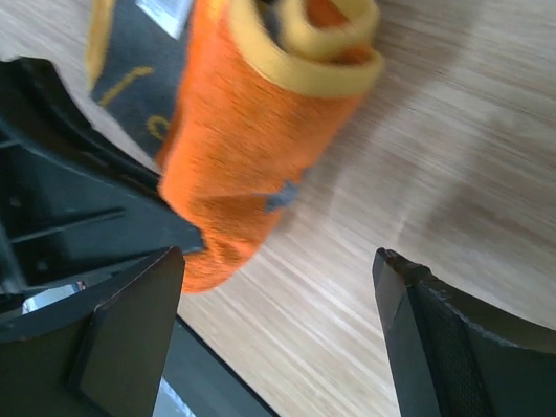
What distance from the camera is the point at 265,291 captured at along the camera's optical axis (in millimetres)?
234

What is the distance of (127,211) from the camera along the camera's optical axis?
0.172m

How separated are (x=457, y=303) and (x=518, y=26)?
74mm

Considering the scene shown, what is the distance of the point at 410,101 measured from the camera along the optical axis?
13.4 cm

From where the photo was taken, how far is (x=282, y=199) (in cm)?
16.8

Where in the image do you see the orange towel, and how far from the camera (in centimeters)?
(257, 136), 12.9 centimeters

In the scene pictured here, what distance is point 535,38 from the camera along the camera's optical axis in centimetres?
10.5

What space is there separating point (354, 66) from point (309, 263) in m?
0.104

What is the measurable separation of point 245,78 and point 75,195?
3.92 inches

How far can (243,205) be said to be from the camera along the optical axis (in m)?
0.158

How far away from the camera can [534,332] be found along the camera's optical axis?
0.250 feet

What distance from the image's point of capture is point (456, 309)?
90 mm

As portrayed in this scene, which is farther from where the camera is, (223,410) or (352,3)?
(223,410)

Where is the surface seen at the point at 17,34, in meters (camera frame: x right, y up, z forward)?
(-0.223, 0.149, 0.350)

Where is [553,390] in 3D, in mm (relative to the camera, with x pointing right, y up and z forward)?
(36, -24, 52)

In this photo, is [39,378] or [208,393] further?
[208,393]

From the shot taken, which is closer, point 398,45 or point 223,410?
point 398,45

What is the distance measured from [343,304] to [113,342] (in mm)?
122
